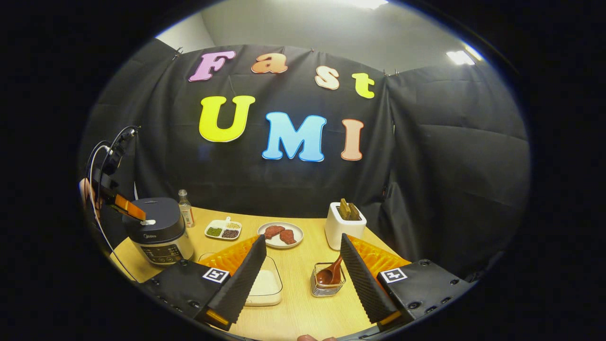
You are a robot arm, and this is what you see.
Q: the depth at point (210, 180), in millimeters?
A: The depth is 742 millimetres.
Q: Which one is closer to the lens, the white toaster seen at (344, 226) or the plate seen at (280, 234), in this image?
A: The white toaster, by the look of it.
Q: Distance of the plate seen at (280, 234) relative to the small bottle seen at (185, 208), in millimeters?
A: Just about 442 millimetres.
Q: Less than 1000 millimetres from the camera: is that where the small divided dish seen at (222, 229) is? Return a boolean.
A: true
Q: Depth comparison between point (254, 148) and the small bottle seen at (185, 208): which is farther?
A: Point (254, 148) is the more distant one.
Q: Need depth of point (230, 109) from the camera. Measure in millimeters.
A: Depth: 708 millimetres.
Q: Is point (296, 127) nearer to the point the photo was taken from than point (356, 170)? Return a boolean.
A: true
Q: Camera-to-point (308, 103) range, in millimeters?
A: That's 832 millimetres.
